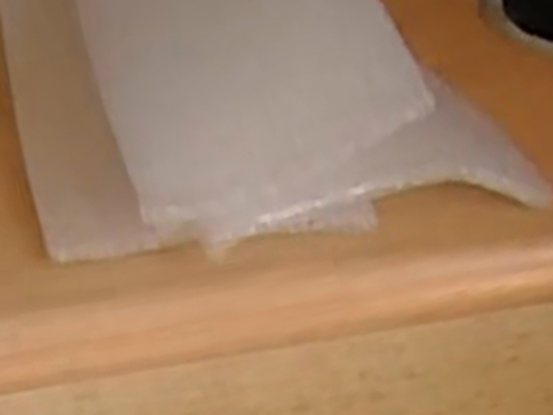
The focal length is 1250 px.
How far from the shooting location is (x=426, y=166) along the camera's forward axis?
1.060 ft

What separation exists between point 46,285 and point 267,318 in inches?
2.21

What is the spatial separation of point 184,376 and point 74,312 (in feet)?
0.186

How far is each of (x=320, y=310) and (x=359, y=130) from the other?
0.057 m

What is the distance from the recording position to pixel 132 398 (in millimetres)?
358

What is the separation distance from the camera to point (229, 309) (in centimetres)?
32.1

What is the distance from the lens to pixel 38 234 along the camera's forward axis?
327mm

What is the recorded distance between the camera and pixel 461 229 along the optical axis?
0.327m

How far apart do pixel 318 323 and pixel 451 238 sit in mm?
41

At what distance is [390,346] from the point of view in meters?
0.370

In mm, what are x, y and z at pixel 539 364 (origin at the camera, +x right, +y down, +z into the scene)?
(84, 50, 392)

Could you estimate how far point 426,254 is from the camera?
32.6 cm

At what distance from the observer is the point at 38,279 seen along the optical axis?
0.315 meters

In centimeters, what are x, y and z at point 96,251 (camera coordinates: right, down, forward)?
(-4.5, 1.1, 31.9)

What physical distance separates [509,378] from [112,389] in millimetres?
126

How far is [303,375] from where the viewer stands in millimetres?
366

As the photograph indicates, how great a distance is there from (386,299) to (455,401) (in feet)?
0.267

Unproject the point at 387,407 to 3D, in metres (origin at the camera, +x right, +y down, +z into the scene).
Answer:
(0.035, 0.062, 0.387)
